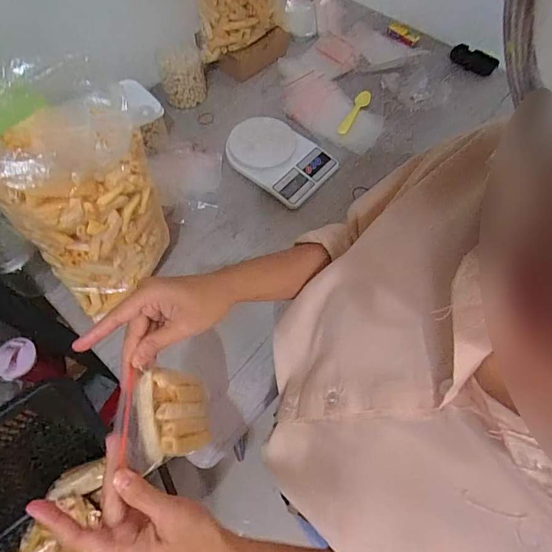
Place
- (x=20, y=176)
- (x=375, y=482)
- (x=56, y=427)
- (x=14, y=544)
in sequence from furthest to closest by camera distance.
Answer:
(x=56, y=427) > (x=14, y=544) > (x=20, y=176) > (x=375, y=482)

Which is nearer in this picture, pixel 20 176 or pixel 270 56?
pixel 20 176

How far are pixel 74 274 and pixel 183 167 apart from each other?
0.317 metres

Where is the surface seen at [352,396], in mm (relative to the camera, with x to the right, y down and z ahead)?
(56, 88, 270)

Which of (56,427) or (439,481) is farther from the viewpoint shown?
(56,427)

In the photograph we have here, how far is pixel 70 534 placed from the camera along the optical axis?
243mm

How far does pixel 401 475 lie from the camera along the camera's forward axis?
23.3cm

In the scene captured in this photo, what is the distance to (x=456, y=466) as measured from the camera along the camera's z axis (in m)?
0.210

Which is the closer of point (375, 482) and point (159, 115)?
point (375, 482)

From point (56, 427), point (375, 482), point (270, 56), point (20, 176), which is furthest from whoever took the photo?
point (270, 56)

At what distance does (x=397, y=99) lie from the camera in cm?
84.3

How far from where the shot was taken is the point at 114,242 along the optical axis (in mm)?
472

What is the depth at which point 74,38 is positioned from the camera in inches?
31.27

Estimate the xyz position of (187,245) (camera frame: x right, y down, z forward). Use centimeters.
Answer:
(-15.9, -5.5, 66.1)

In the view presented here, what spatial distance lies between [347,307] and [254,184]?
1.590 feet

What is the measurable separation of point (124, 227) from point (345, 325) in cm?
31.7

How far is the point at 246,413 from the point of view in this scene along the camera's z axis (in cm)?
54.3

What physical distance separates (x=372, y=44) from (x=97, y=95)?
2.402 ft

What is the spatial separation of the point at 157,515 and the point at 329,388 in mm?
154

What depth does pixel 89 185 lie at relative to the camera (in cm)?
41.9

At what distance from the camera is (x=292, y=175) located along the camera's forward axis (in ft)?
2.374

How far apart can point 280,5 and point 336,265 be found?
901mm

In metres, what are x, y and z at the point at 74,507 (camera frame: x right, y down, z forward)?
(-0.365, 0.418, 0.667)
